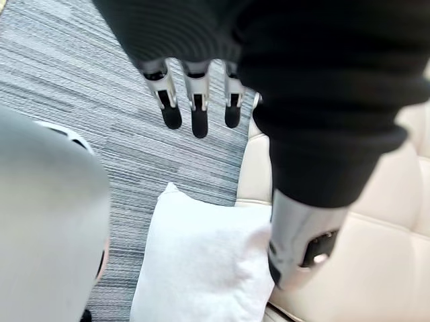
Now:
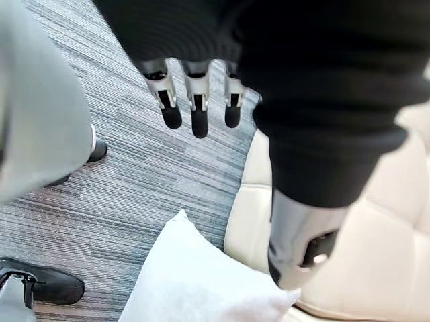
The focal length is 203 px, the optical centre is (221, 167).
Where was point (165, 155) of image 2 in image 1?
[158, 177]
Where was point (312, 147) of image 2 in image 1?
on the gripper
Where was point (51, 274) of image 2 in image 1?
hidden
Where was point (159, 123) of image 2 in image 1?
[150, 146]
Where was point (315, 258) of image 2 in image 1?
on the gripper
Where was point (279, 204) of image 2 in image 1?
on the gripper
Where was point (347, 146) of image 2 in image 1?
on the gripper
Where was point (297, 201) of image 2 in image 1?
on the gripper
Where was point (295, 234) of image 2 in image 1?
on the gripper
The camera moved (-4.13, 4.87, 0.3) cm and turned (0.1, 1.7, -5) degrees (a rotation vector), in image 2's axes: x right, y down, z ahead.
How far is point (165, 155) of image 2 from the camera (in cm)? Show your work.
Match in image 1: (158, 177)
Lens distortion: small
With the camera's turn undone = (158, 177) rotated by (-0.1, -1.7, 5) degrees = (151, 172)
Parallax in y = 172 − 155 = 17 px
Pixels from centre = 172 − 167 = 5 px
Depth = (focal length × move down − pixels from centre × move ahead) ÷ parallax = (203 × 4.87 − 5 × 0.3) ÷ 17 = (988.61 − 1.5) ÷ 17 = 987.11 ÷ 17 = 58.1 cm
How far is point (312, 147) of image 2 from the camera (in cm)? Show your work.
Match in image 1: it moves with the camera, so can't triangulate
Estimated depth ≈ 5.6 cm
